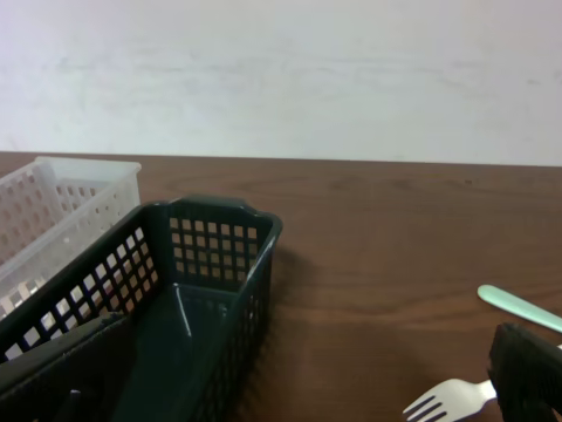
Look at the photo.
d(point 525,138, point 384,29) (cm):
27.4
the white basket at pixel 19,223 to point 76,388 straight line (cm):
38.7
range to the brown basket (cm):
No brown basket in this image.
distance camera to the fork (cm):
25.2
